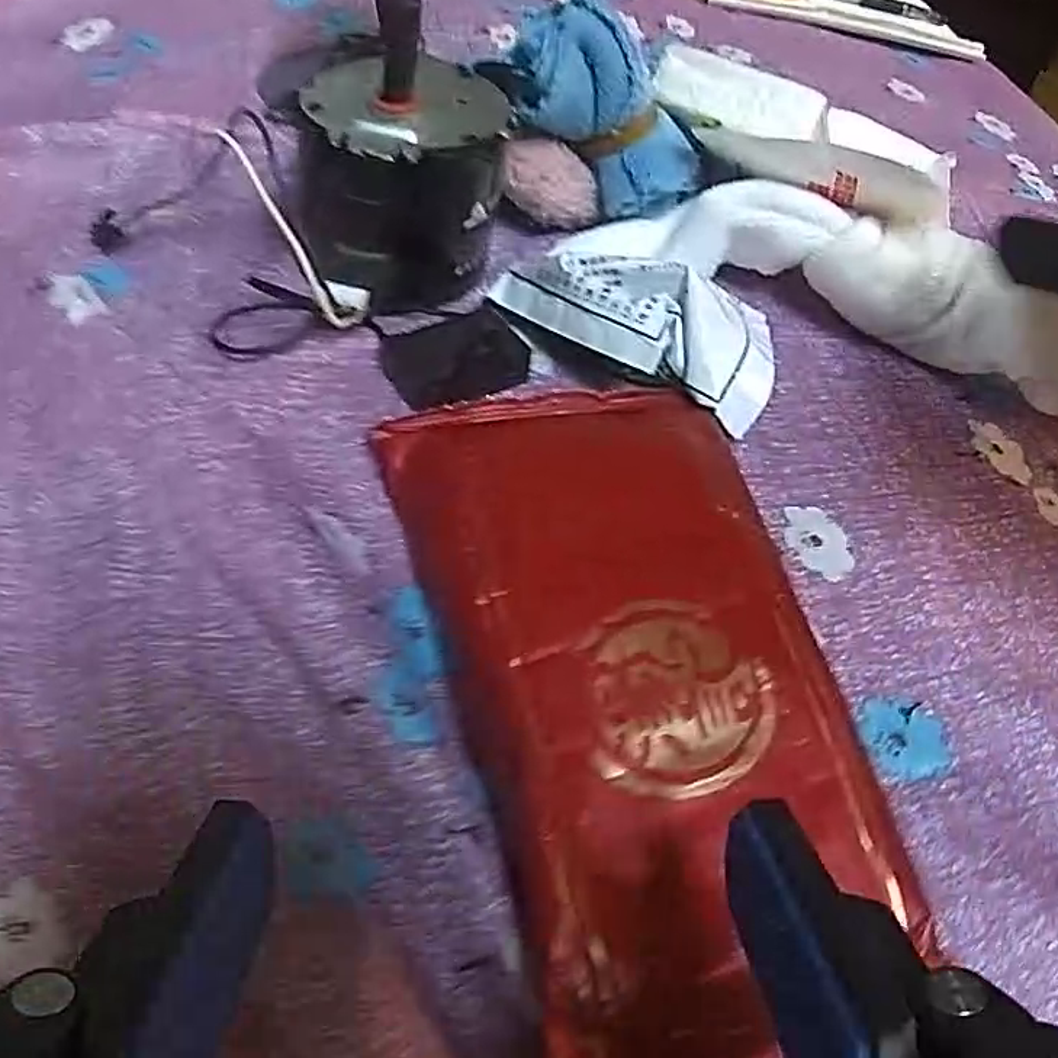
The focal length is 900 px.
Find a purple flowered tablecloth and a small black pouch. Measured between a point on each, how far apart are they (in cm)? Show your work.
Purple flowered tablecloth: at (138, 534), depth ≈ 18.5 cm
Small black pouch: at (453, 353), depth ≈ 22.2 cm
Offset in the image plane ≈ 8.2 cm
Depth offset = 22.2 − 18.5 = 3.7 cm
Total distance = √(offset in the image plane² + depth offset²) = √(8.2² + 3.7²) = 9.0 cm
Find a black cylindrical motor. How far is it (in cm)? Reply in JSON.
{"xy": [399, 193], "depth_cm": 20.6}
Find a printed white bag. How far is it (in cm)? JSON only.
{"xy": [661, 317], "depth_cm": 21.2}
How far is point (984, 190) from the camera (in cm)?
34.9
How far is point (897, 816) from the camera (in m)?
0.174
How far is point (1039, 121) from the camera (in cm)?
42.9
